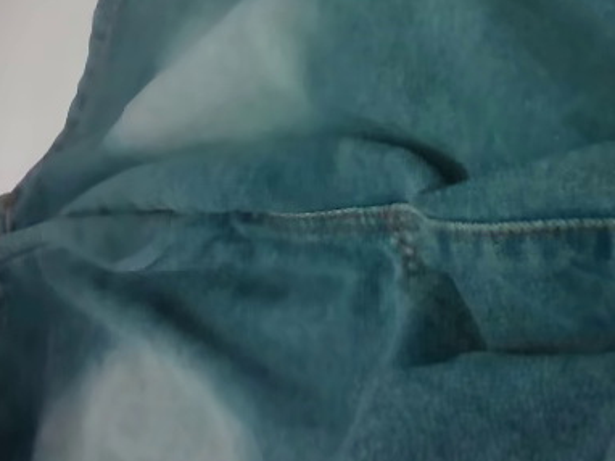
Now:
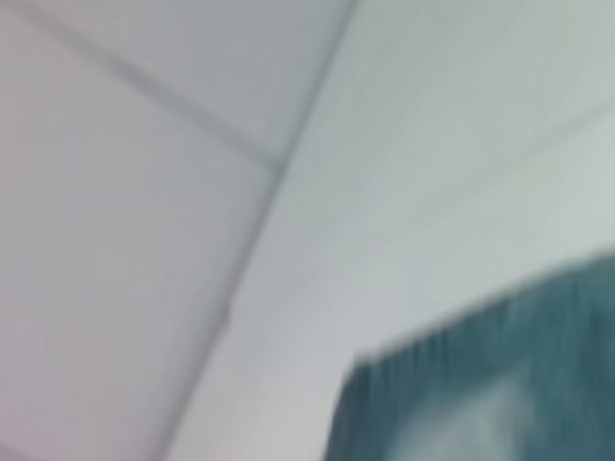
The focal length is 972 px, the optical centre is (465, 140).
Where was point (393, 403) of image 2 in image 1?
[161, 1]
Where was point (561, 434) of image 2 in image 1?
[346, 32]
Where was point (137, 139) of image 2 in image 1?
out of view
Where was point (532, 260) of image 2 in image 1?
out of view
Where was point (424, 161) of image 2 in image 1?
out of view
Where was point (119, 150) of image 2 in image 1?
out of view
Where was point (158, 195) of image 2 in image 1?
out of view
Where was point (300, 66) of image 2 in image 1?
out of view
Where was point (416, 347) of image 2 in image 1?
out of view
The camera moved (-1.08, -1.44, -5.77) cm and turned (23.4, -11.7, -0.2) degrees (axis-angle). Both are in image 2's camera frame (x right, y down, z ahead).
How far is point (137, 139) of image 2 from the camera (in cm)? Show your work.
In image 1: out of view, so can't triangulate
Depth: about 104.5 cm
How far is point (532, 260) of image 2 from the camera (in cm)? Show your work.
In image 1: out of view, so can't triangulate
Depth: about 56.2 cm
